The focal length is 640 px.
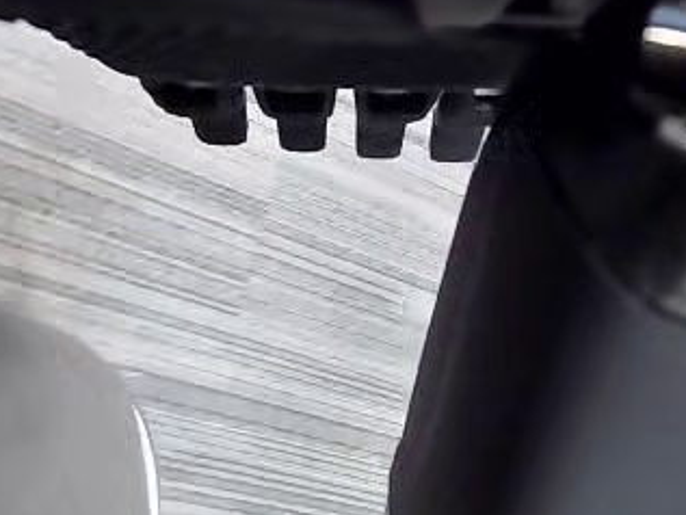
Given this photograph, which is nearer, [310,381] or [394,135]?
[394,135]

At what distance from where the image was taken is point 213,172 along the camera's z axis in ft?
2.008

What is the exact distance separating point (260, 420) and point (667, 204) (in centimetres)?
59.1

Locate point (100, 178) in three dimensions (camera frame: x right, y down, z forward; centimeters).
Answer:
(-21.2, -7.0, 56.8)

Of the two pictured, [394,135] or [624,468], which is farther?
[394,135]

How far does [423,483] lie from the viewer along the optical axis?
0.183ft

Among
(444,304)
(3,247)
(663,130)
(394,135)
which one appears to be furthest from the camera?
(3,247)

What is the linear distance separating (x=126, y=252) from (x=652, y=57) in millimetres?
566

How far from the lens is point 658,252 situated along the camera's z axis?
0.043 metres

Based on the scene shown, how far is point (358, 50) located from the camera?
61mm

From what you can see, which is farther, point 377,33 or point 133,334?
point 133,334

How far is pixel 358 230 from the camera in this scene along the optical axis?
2.208 ft

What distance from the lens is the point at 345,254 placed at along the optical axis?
663 mm

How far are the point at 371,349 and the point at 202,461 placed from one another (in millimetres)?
194

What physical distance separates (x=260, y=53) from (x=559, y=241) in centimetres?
3.6

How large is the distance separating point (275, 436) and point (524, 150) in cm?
58.9

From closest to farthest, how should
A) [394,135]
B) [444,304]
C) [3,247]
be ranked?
[444,304] → [394,135] → [3,247]

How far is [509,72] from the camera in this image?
5.9 cm

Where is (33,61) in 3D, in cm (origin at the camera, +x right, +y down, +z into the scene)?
(-26.5, -16.9, 55.4)

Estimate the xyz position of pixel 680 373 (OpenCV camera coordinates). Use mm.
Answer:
(23, 8, 44)

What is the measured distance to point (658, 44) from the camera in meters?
0.044

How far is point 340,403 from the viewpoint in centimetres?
64.1

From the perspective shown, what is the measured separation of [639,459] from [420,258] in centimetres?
65.7
